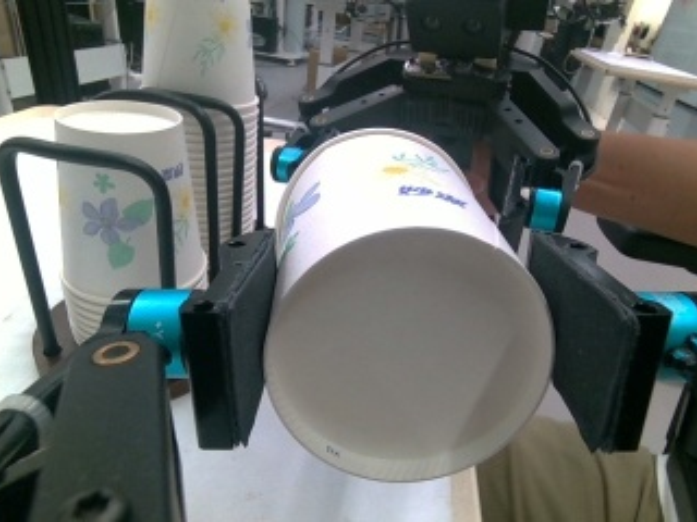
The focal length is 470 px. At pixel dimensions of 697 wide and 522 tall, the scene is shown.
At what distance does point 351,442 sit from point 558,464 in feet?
1.03

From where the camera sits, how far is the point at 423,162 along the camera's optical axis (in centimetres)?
11.7

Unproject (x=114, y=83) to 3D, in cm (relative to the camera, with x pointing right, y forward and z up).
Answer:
(-125.1, 254.2, 94.9)

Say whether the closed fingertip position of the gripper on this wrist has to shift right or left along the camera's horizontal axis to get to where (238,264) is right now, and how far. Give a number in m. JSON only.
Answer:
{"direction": "left", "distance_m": 0.033}

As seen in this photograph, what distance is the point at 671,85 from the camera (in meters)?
2.41

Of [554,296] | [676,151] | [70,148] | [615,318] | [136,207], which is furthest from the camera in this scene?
[676,151]

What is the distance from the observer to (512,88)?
217 millimetres

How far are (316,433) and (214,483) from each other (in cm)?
14.6

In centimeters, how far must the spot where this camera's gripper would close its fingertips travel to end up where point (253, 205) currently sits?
24.7

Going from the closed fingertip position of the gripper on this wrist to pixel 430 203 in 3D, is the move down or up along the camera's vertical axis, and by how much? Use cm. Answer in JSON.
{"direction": "up", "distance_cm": 1.8}

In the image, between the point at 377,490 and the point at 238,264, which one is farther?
the point at 377,490

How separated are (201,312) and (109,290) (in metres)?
0.17

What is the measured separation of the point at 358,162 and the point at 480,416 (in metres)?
0.07

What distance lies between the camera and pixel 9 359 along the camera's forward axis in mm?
256

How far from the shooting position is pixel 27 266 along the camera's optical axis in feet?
0.71

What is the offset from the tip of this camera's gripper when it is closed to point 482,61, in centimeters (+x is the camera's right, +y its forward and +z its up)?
(4.8, 9.7, 9.7)

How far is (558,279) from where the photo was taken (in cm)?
9.3

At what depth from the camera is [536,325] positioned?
84mm

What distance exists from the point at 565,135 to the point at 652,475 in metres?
0.29

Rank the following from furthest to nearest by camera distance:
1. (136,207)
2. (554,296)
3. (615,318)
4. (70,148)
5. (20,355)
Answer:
(20,355) > (136,207) > (70,148) > (554,296) > (615,318)

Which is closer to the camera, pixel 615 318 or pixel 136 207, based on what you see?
pixel 615 318

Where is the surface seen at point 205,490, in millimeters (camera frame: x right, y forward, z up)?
(-62, 206, -100)

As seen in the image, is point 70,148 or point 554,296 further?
point 70,148

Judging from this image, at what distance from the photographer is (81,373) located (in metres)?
0.06

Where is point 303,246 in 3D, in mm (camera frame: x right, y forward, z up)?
(-8, 89, 3)

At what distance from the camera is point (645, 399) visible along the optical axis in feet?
0.24
